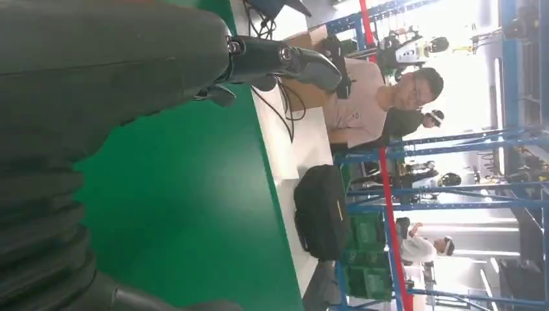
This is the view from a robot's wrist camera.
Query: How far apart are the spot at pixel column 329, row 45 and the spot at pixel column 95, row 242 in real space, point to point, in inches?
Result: 30.3 inches
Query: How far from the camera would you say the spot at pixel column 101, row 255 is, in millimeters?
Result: 312 millimeters
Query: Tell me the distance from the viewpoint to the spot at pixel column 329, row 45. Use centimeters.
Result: 83.3 centimeters
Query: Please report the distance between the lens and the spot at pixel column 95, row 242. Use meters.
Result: 0.308 meters
